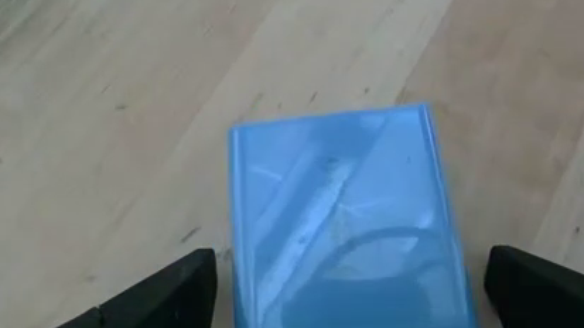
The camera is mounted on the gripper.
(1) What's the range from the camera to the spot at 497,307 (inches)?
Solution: I'd estimate 3.9 inches.
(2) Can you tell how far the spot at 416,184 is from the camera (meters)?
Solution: About 0.087 meters from the camera.
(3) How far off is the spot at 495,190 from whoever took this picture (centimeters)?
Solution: The depth is 11.1 centimeters.
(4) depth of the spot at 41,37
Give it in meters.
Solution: Close to 0.141 meters.
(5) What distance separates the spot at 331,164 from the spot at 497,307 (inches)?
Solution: I'd say 2.0 inches.
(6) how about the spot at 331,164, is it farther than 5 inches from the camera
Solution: no
